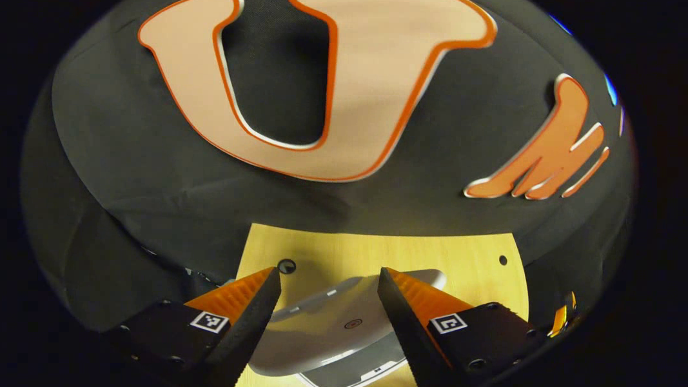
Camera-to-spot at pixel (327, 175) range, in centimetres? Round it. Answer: Around 28 cm.
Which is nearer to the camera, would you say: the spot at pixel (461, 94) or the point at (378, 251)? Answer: The spot at pixel (461, 94).
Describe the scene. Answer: A wide-angle view shows two gripper fingers over a yellow board with a smooth grey object on it. Behind the board is a dark surface with large cut-out letters edged in orange.
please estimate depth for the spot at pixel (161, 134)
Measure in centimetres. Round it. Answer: Around 21 cm.
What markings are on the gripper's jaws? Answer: Black and white square tags
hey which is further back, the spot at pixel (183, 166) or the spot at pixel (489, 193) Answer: The spot at pixel (489, 193).
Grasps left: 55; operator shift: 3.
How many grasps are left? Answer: There are 55 grasps left.
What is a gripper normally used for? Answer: Grasping and holding objects
